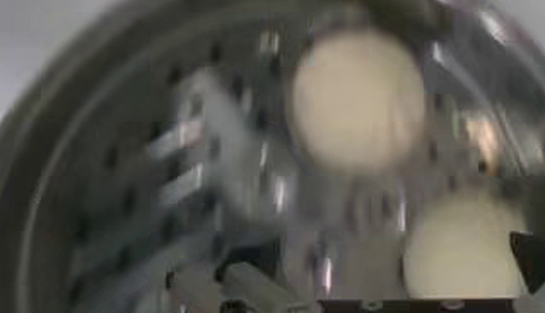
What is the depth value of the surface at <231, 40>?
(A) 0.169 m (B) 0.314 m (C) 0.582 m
(B) 0.314 m
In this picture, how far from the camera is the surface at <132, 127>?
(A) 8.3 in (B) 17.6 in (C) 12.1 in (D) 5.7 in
(C) 12.1 in
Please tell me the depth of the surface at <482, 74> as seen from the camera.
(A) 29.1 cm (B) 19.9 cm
(A) 29.1 cm
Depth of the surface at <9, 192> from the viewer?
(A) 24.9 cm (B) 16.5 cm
(A) 24.9 cm
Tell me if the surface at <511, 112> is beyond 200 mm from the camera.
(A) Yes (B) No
(A) Yes
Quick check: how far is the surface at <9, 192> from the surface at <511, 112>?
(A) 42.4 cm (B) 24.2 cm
(B) 24.2 cm
